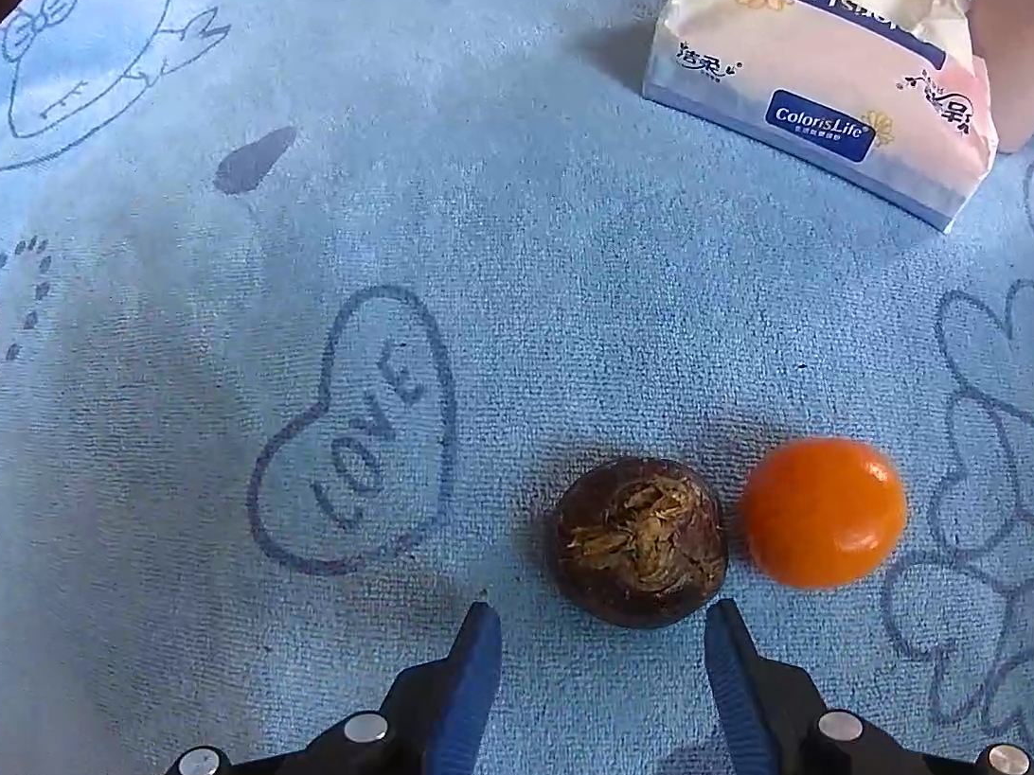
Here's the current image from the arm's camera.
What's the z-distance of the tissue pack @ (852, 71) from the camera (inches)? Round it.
The camera is 6 in from the tissue pack @ (852, 71).
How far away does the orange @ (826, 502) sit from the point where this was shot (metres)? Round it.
About 0.12 m from the camera.
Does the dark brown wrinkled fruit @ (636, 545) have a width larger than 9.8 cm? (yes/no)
no
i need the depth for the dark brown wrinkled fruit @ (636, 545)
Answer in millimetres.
120 mm.
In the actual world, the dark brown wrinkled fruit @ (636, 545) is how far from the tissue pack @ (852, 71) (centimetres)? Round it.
Best guess: 17 cm.
